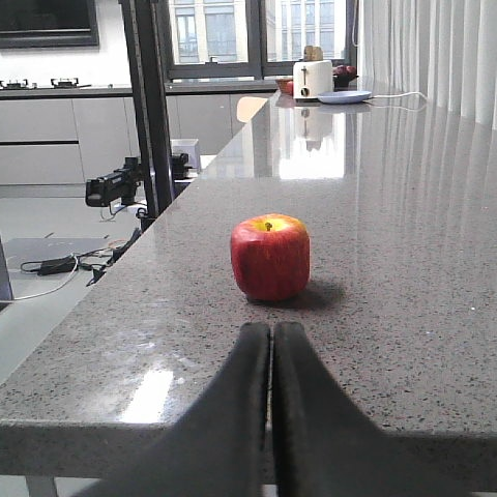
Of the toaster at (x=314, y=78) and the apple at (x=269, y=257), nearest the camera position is the apple.
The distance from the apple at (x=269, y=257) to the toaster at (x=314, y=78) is 1.9 m.
